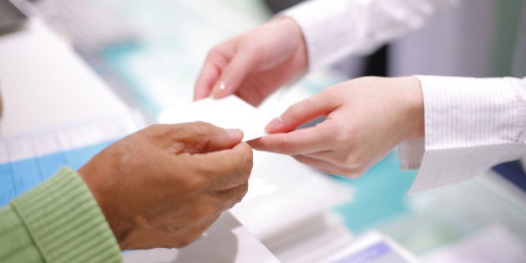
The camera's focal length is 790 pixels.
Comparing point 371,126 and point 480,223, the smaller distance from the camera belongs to point 371,126.
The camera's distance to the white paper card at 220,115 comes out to 27.3 in.
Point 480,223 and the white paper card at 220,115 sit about 10.9 in from each other.
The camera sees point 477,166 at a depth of 28.4 in.
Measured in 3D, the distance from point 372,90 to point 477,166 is 5.2 in.
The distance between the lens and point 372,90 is 26.5 in.
